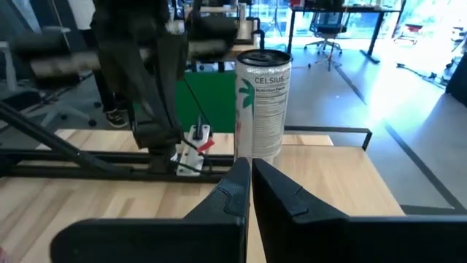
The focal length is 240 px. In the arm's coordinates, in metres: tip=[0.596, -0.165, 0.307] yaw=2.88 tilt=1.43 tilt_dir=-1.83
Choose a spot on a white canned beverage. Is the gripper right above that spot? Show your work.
White canned beverage: pixel (263, 66)
Going straight down, the gripper lands: below the picture
Offset right in the picture ≈ 0.020 m
Offset up in the picture ≈ 0.147 m
Picture right, in the arm's axes = (cos(yaw), sin(yaw)) = (cos(2.88), sin(2.88)) = (-0.966, 0.259)
Picture up, in the arm's axes = (-sin(yaw), cos(yaw)) = (-0.259, -0.966)
Move = offset right × picture right + offset up × picture up = 0.020 × (-0.966, 0.259) + 0.147 × (-0.259, -0.966) = (-0.057, -0.137) m
Target = tip + move = (0.596, -0.165) + (-0.057, -0.137) = (0.539, -0.302) m
Distance to move = √((-0.057)² + (-0.137)²) = 0.148 m
Lined up (within 0.02 m)? 0.148 ≥ 0.02, so no
